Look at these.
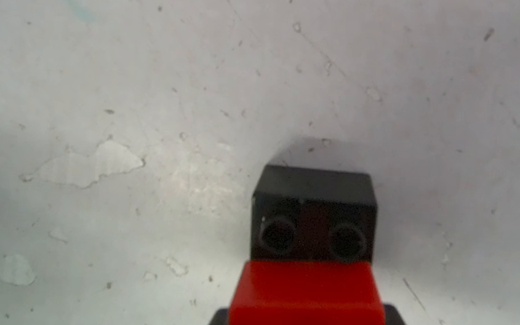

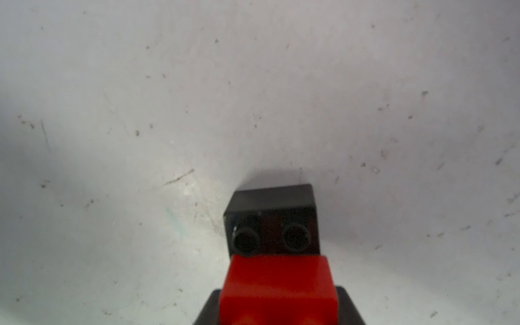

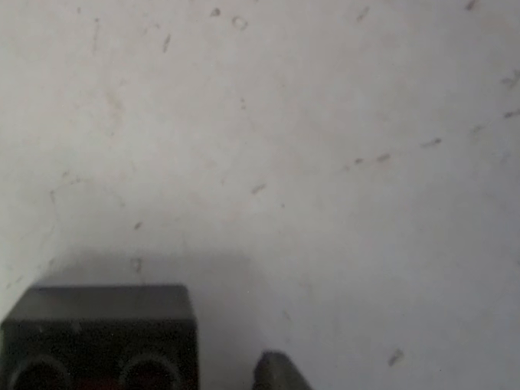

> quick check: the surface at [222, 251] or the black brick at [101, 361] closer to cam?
the black brick at [101, 361]
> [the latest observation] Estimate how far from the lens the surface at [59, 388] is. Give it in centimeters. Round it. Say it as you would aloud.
eight centimetres
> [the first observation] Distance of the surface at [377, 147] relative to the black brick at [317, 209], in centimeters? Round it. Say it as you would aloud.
three centimetres
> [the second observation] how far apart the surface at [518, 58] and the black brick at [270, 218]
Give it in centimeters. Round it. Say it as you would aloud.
ten centimetres
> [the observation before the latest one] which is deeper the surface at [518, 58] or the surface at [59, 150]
the surface at [59, 150]
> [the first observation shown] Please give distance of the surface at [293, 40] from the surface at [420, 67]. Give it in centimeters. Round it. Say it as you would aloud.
four centimetres
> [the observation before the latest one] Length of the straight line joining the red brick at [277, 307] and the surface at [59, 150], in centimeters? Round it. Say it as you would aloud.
ten centimetres
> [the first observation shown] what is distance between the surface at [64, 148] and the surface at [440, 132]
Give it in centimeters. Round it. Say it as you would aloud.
eleven centimetres
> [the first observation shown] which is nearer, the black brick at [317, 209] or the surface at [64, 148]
the black brick at [317, 209]
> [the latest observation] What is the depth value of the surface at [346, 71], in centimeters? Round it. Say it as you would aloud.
eleven centimetres
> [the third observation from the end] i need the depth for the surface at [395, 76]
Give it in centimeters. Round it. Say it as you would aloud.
ten centimetres
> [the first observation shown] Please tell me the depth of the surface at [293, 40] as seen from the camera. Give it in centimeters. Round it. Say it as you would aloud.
ten centimetres
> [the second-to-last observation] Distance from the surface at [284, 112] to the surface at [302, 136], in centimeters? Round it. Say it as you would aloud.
one centimetre
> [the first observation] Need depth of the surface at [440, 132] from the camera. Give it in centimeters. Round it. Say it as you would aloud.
ten centimetres
